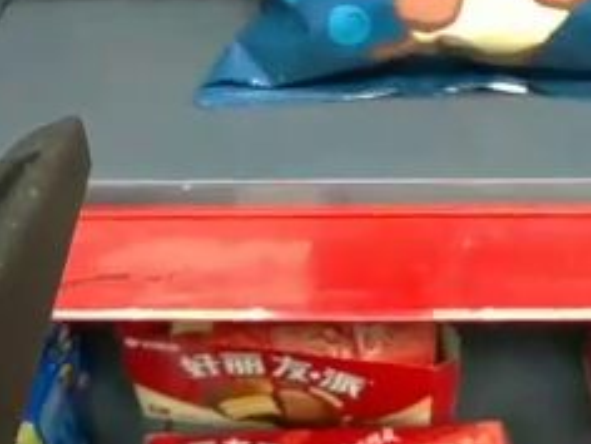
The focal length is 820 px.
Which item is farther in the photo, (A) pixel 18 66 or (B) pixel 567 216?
(A) pixel 18 66

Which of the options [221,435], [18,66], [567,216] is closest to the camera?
[567,216]

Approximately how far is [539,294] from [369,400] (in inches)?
13.91

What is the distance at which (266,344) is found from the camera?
60.7 centimetres

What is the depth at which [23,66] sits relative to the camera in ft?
1.137

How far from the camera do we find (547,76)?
32.6cm

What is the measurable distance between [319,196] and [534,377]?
458 mm

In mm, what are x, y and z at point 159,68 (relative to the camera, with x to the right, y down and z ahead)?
(-56, -64, 341)

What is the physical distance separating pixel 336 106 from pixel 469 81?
54mm

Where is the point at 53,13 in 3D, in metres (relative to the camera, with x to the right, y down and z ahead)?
(-0.109, -0.095, 0.375)

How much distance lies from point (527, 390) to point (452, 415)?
79mm

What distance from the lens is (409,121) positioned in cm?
31.1

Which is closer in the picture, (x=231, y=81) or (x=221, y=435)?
(x=231, y=81)

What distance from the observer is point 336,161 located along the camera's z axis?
29.6 centimetres

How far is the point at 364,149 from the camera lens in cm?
30.1

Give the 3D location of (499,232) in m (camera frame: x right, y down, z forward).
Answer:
(0.071, 0.003, 0.282)

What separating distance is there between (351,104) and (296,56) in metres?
0.028

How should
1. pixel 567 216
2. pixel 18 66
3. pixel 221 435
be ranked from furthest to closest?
pixel 221 435, pixel 18 66, pixel 567 216

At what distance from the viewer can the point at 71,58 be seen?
1.147 feet

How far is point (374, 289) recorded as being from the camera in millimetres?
295

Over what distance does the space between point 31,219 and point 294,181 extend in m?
0.192

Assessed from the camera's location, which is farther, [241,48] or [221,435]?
[221,435]

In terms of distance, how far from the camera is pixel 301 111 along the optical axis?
0.319 metres
